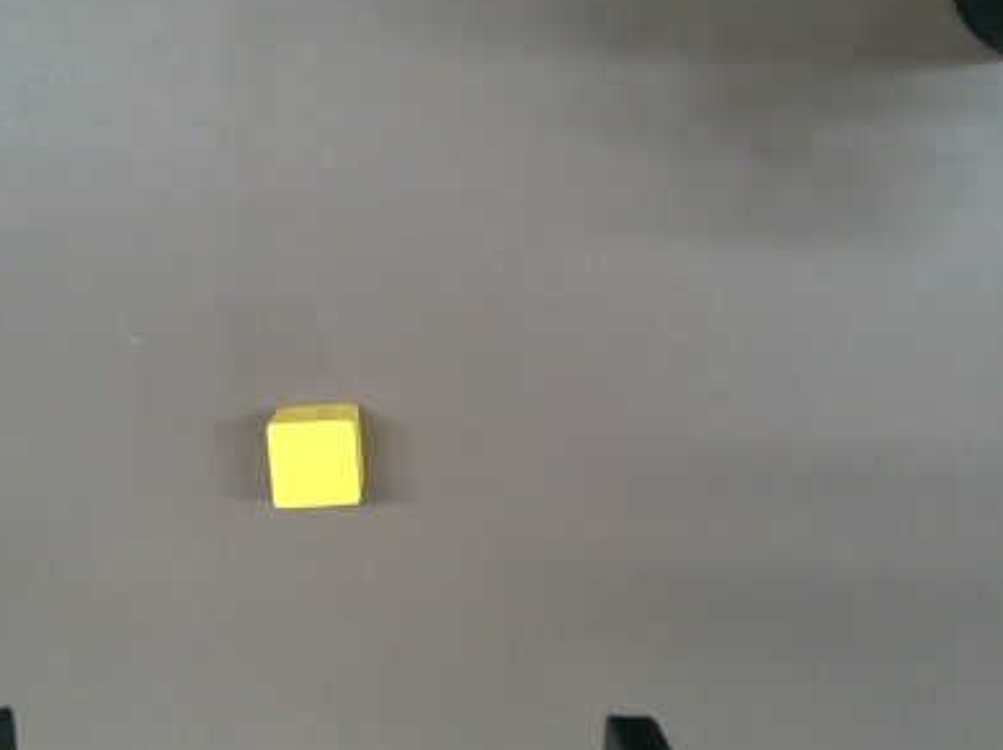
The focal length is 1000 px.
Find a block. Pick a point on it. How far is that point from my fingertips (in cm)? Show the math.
Where the fingertips would meet: at (319, 740), depth: about 16.4 cm
Block: at (313, 460), depth: about 55.7 cm
Forward = object depth - fingertip depth = 55.7 - 16.4 = 39.3 cm
Right of the fingertips: about -2.9 cm
Down from the fingertips: about -1.4 cm
Total distance = sqrt(forward^2 + right^2 + down^2) = sqrt(39.3^2 + (-2.9)^2 + (-1.4)^2) = 39.4 cm
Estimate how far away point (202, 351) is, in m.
0.601
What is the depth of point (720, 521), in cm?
60.9
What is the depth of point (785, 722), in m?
0.630
